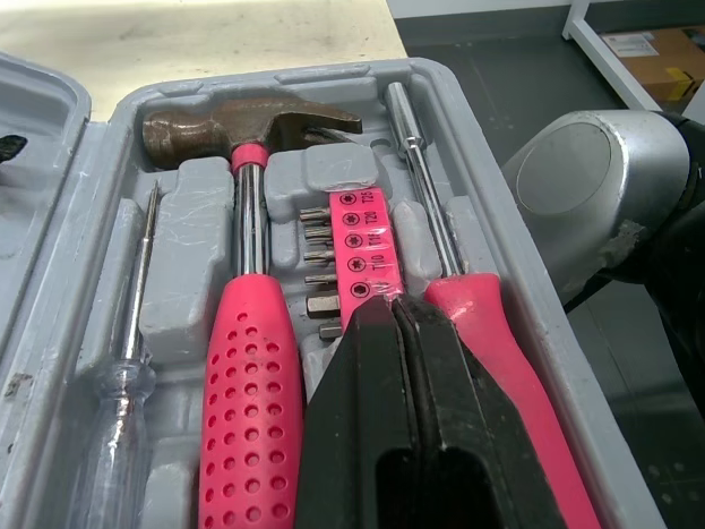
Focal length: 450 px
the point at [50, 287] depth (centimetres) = 11.0
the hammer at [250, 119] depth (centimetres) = 14.9
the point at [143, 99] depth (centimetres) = 15.7
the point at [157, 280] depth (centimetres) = 11.4
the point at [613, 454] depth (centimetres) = 8.3
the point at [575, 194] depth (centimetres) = 18.4
